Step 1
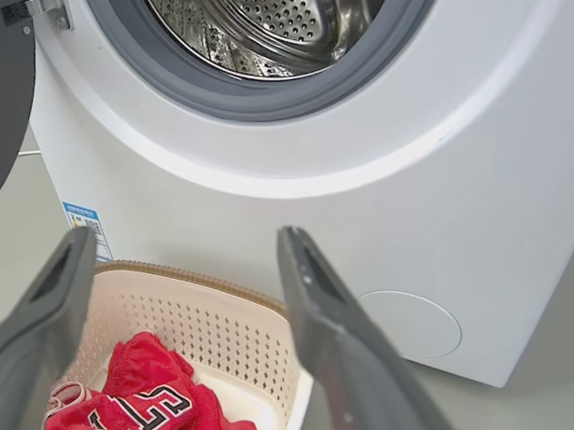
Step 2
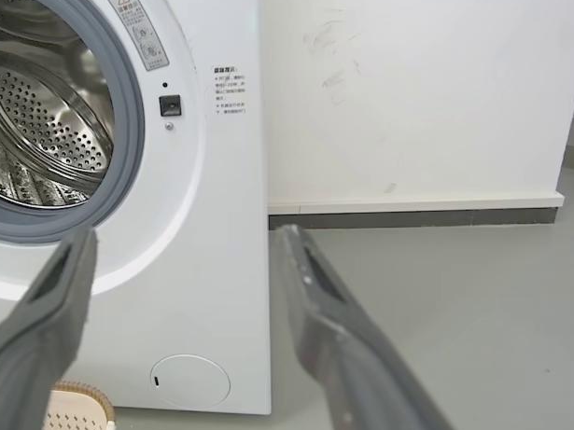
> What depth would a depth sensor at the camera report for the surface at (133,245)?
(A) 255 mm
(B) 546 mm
(B)
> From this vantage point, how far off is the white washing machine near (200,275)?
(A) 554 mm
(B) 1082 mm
(A)
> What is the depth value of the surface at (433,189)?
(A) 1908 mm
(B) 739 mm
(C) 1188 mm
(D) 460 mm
(C)
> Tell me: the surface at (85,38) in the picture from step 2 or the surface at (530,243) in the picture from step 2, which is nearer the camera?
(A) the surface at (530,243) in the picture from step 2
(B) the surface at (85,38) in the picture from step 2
(B)
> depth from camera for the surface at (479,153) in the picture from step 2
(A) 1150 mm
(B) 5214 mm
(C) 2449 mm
(A)
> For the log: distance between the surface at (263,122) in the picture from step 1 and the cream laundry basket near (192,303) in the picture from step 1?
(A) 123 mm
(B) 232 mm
(B)
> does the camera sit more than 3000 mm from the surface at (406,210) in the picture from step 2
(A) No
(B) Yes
(A)
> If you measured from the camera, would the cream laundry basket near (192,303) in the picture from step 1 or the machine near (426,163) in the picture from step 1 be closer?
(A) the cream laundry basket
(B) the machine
(B)
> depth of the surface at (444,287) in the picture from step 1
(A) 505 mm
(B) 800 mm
(A)
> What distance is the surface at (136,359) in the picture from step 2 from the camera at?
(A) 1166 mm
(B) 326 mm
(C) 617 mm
(C)
